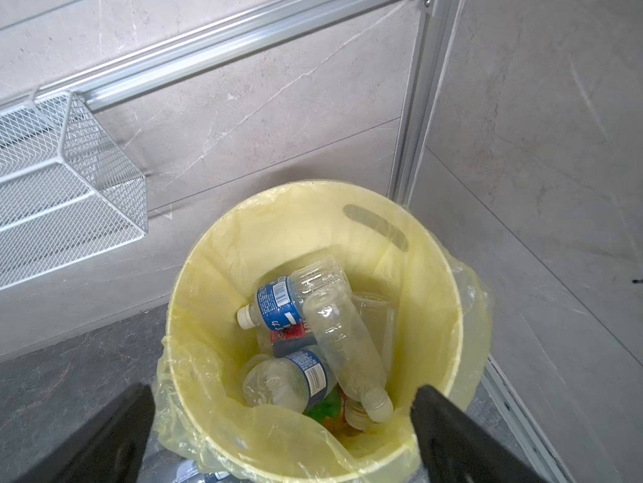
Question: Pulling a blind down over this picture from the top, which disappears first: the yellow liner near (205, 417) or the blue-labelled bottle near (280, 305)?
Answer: The blue-labelled bottle.

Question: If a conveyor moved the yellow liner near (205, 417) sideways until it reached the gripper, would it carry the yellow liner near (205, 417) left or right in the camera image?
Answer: Right.

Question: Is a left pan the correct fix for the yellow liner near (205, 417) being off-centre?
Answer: Yes.

